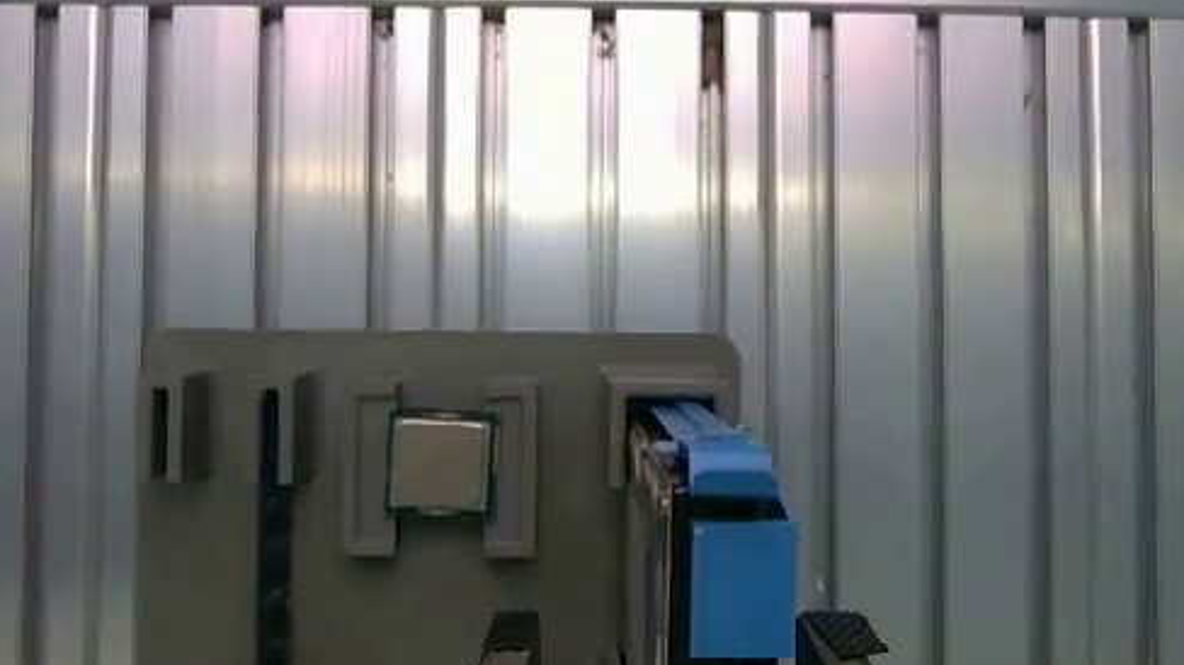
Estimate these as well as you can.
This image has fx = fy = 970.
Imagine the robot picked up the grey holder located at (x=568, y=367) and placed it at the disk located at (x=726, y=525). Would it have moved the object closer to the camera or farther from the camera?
Closer.
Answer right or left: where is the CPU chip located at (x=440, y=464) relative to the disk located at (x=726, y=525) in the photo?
Left.
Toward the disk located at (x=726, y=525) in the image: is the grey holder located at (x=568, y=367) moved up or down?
Down.
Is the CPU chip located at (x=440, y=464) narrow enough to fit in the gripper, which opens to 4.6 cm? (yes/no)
Yes.
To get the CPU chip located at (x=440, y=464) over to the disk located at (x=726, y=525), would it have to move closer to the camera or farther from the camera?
Closer.
